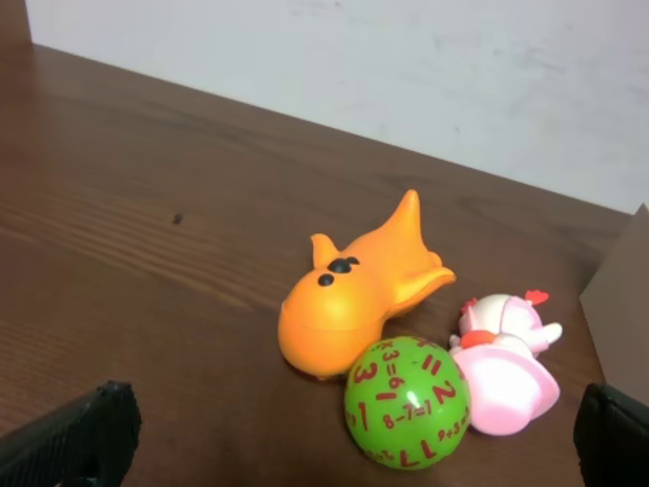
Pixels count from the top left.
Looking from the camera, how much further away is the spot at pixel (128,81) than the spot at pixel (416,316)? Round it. 26 centimeters
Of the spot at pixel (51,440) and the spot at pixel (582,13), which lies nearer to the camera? the spot at pixel (51,440)
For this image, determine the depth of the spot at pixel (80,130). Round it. 48 centimeters
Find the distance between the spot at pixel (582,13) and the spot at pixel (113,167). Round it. 50 centimeters
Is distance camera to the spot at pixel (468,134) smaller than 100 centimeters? yes
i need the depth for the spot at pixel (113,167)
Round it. 44 centimeters
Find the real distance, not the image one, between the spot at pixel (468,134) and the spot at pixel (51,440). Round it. 57 centimeters
